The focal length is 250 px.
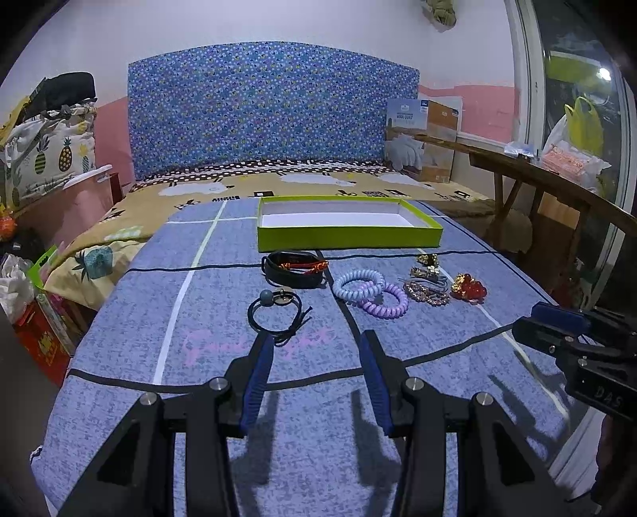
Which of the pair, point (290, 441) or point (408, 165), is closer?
point (290, 441)

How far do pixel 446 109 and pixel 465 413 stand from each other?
1.608 meters

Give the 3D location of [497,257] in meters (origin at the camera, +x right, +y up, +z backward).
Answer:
(0.318, 0.028, -0.342)

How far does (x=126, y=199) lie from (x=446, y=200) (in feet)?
4.754

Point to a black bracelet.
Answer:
(294, 268)

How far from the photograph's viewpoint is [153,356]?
155 mm

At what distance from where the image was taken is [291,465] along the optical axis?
10.2 cm

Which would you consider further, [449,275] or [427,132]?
[427,132]

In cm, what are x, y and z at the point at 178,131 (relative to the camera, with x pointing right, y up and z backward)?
(-80.8, 84.4, -110.6)

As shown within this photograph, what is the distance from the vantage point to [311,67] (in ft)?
3.651

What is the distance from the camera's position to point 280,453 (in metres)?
0.109

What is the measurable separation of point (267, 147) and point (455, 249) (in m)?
1.337

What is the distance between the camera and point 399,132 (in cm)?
130.7

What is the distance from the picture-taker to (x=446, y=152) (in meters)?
1.242

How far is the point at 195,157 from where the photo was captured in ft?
4.036

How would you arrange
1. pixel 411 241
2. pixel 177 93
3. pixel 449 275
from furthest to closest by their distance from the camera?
pixel 177 93
pixel 411 241
pixel 449 275

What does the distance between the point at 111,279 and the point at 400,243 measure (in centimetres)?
68.1

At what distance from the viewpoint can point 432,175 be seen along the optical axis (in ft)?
4.249

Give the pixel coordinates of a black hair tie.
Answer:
(274,310)
